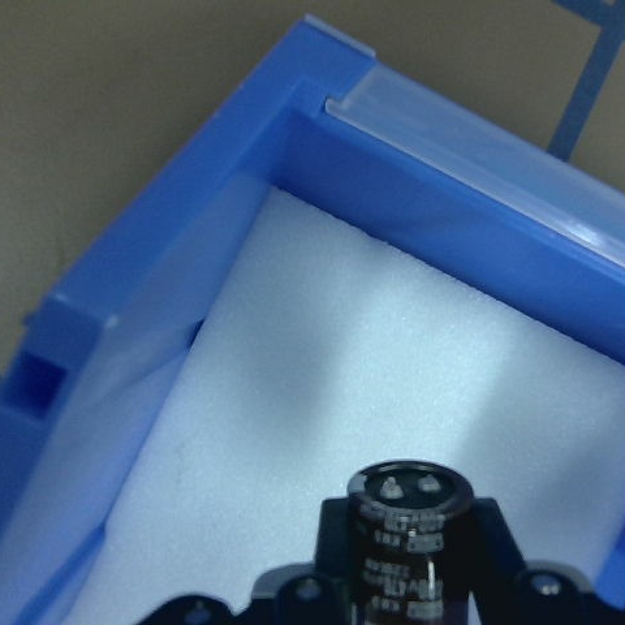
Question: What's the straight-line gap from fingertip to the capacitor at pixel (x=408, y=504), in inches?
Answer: 1.4 inches

